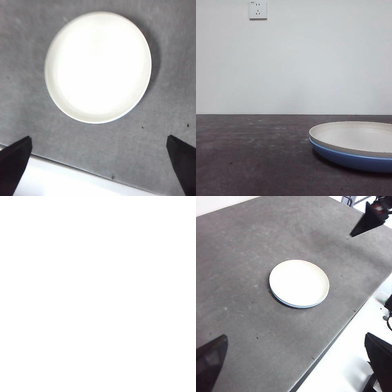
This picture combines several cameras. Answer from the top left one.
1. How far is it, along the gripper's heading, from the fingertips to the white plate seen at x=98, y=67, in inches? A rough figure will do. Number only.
10
